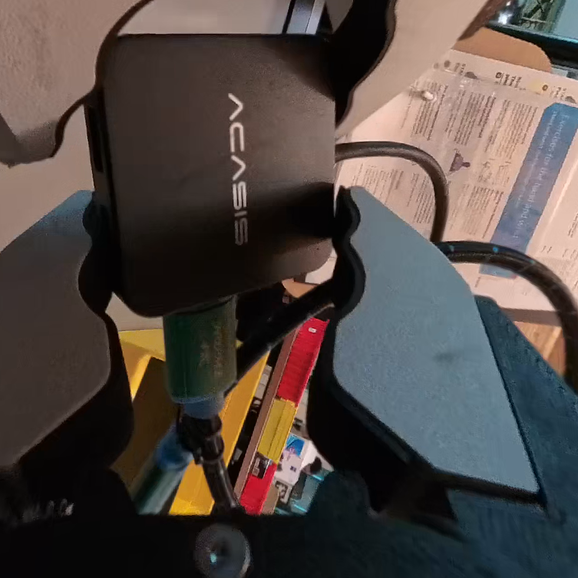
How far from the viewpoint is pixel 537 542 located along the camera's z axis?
0.211 ft

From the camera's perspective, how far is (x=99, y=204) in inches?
4.04

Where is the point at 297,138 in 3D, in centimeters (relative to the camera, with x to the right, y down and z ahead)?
(0.1, -3.8, 11.2)

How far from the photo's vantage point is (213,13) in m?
0.33

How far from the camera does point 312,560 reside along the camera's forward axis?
55 mm

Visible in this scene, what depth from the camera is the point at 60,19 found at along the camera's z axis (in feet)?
0.20

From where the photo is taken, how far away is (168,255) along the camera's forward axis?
0.332 ft

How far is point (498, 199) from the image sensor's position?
1.936 feet

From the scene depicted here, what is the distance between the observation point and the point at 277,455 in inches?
86.36

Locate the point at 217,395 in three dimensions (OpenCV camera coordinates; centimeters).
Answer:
(-1.9, 2.5, 12.1)

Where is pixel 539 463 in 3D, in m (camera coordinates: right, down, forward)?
(0.031, 0.022, 0.072)

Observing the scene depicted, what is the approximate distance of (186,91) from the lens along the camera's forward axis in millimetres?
93
